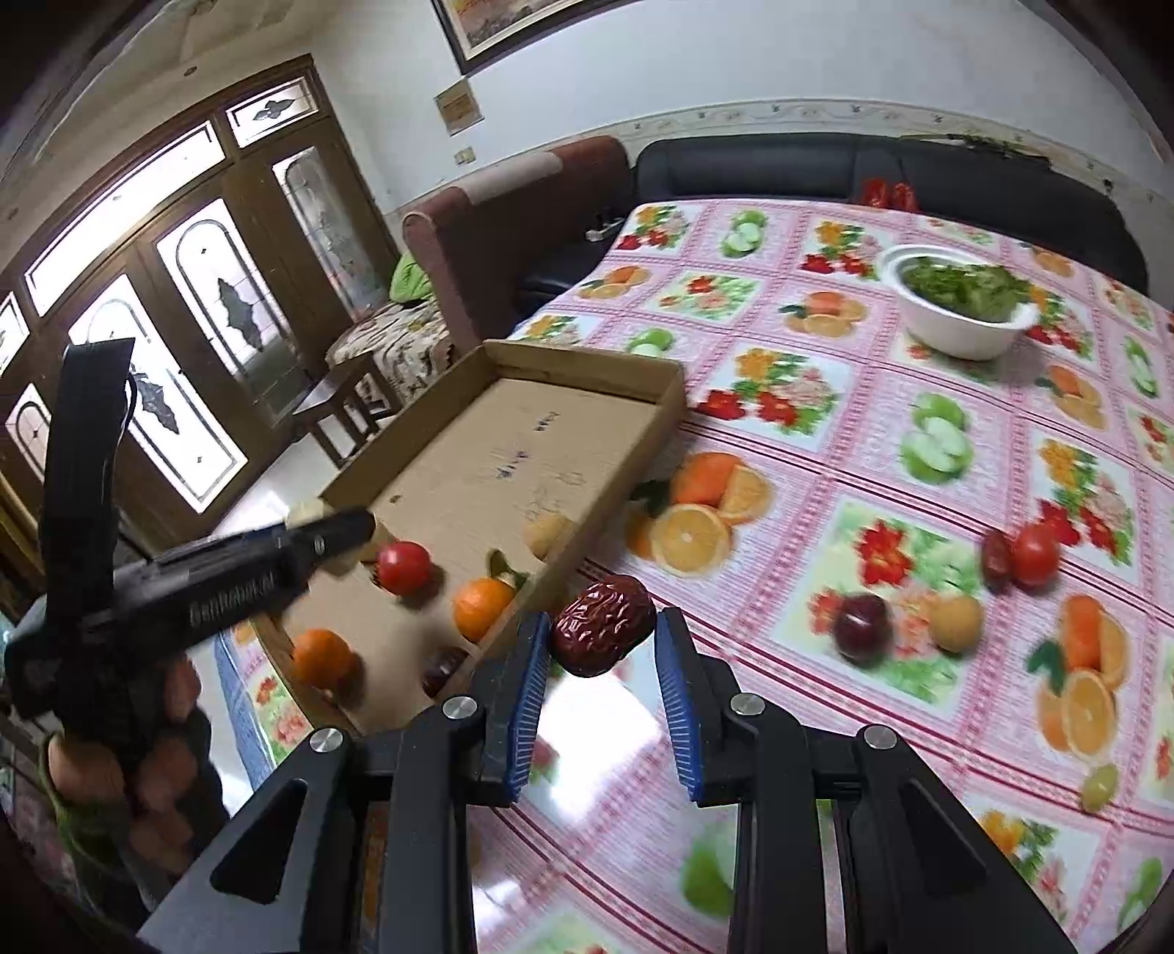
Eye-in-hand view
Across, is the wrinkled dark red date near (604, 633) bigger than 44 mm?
No

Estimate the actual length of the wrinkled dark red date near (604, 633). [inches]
Physically, the wrinkled dark red date near (604, 633) is about 1.2 in in length.

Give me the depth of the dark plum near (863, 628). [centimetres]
The estimated depth of the dark plum near (863, 628) from the camera is 15.9 cm.

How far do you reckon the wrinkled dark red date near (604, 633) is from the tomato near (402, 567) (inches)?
The straight-line distance between the wrinkled dark red date near (604, 633) and the tomato near (402, 567) is 6.7 in.

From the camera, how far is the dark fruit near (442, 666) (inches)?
Looking through the camera, the dark fruit near (442, 666) is about 7.6 in away.

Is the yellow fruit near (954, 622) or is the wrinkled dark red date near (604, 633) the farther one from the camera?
Of the pair the yellow fruit near (954, 622) and the wrinkled dark red date near (604, 633), the one farther out is the yellow fruit.

